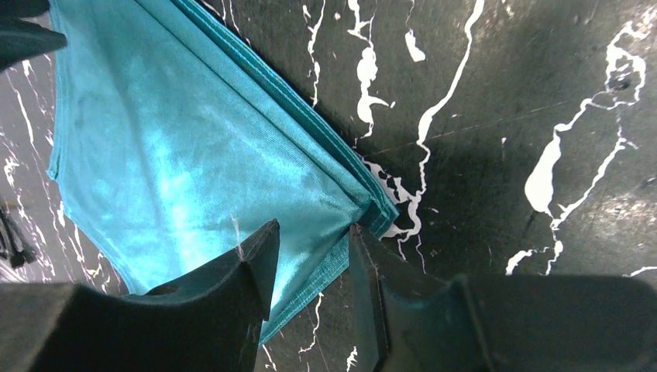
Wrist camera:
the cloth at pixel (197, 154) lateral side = left
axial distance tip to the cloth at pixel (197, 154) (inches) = 2.4
